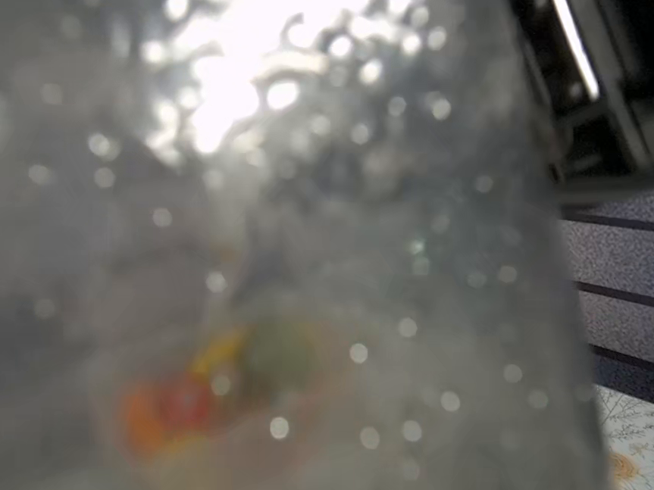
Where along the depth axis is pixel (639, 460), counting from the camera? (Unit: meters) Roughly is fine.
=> I'd say 0.57 m.
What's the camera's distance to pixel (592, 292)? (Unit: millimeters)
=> Roughly 760 mm from the viewpoint.
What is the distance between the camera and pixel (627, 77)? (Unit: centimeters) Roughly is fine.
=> Its depth is about 11 cm.
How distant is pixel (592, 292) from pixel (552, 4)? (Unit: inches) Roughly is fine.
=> It comes to 29 in.
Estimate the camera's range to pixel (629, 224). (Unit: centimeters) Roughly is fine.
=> Pixel (629, 224) sits about 71 cm away.
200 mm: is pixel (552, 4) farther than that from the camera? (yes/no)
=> No.
